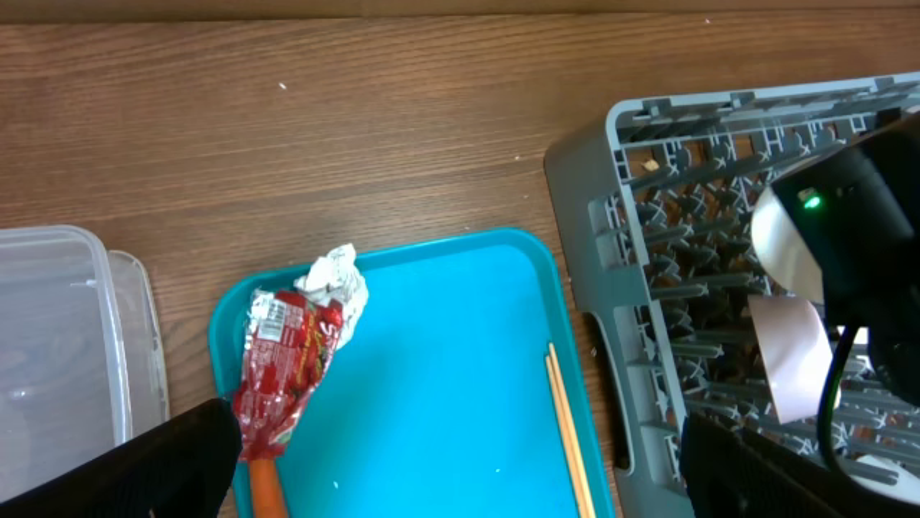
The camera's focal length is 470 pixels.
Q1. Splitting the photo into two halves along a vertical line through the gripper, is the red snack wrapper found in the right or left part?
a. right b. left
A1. b.

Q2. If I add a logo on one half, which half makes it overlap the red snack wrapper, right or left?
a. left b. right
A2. a.

